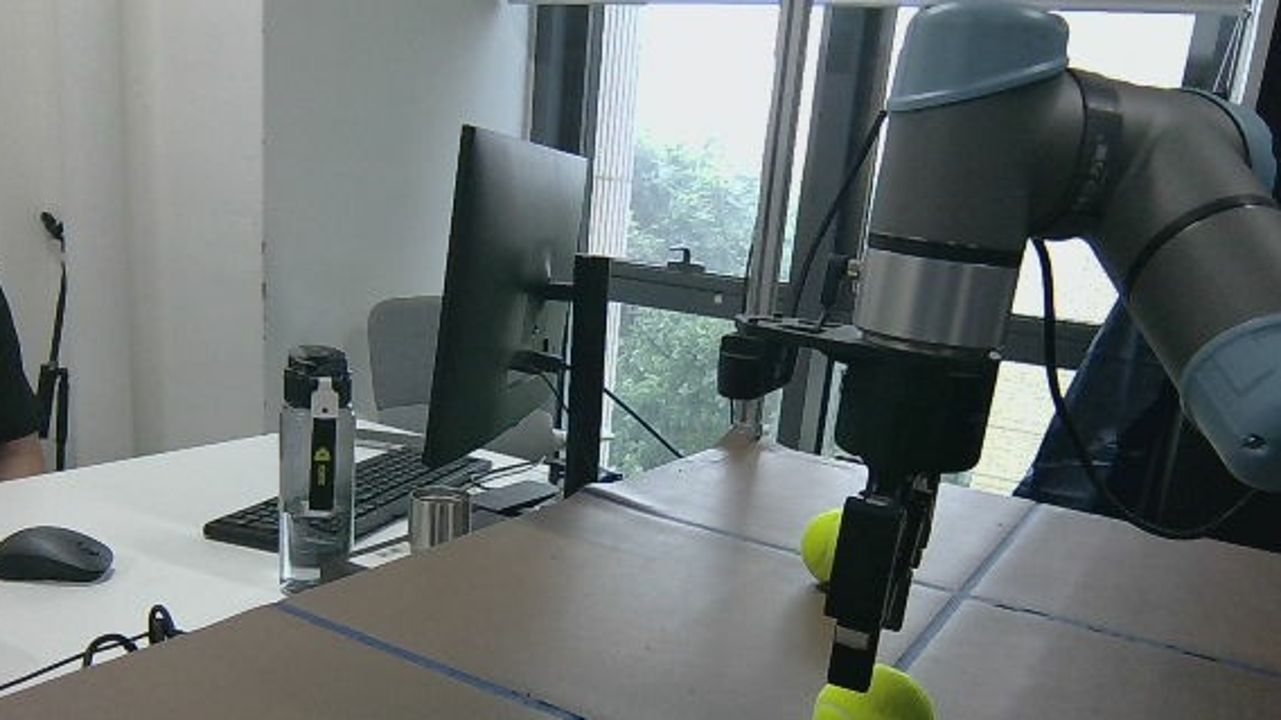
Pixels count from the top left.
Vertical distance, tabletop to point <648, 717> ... 0 centimetres
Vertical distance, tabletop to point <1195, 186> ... 33 centimetres
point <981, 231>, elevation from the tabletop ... 30 centimetres
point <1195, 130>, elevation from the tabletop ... 35 centimetres
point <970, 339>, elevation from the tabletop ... 26 centimetres
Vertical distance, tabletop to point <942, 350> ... 25 centimetres
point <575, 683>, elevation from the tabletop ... 0 centimetres
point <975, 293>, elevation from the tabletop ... 28 centimetres
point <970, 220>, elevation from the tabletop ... 31 centimetres
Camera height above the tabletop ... 30 centimetres
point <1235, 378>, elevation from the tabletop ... 26 centimetres
